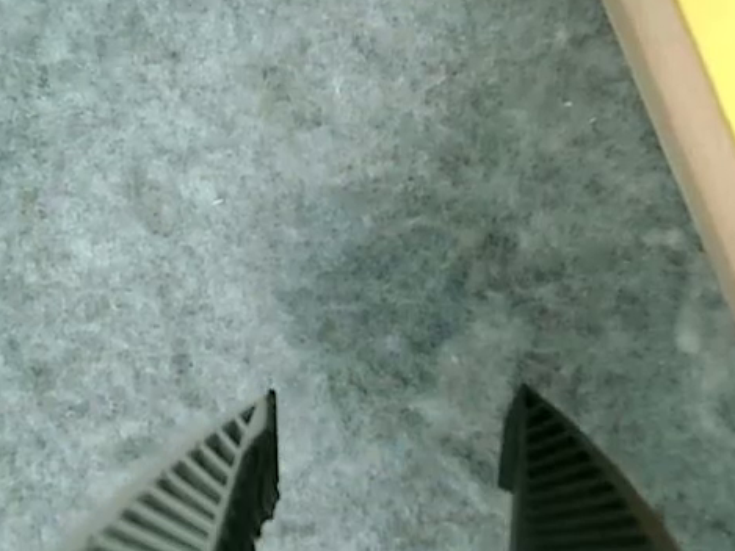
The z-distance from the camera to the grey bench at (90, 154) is 143mm.
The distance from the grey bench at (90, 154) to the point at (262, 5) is 46mm.
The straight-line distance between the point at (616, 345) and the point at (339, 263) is 54mm.
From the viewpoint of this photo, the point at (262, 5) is 141mm away.
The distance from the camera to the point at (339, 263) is 139mm.
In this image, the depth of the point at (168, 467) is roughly 101mm.
